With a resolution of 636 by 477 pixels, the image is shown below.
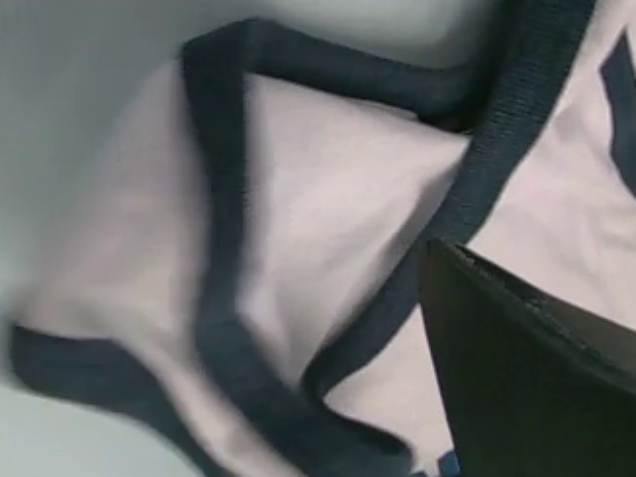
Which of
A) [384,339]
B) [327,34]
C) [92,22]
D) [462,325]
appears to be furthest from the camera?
[384,339]

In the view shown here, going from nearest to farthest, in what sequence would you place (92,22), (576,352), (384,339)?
(576,352) → (92,22) → (384,339)

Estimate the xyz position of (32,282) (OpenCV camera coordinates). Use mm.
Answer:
(-71, 11, 182)

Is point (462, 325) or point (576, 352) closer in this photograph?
point (576, 352)

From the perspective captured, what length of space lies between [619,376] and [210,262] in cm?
13.0

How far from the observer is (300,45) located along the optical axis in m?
0.188

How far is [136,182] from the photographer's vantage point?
18.4 cm

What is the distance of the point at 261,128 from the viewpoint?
0.193 metres

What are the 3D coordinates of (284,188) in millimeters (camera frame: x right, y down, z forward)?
(-9, -14, 206)

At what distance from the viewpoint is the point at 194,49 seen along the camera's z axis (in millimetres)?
177

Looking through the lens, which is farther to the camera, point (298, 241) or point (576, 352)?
point (298, 241)

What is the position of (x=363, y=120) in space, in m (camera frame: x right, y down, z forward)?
(0.012, -0.033, 0.208)

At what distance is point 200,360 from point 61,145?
77 millimetres

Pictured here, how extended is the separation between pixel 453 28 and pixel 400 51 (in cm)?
1.8

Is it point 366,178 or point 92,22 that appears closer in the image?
point 92,22

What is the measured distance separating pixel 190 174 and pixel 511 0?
0.107 m

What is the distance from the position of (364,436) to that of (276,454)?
3.1 centimetres

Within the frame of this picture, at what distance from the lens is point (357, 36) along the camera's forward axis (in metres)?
0.200

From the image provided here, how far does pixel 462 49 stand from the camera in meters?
0.221

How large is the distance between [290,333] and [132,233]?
0.210 feet

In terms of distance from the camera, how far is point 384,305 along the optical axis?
9.27 inches

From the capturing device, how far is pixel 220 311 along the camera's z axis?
209 mm

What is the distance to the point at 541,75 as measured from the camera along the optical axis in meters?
0.218
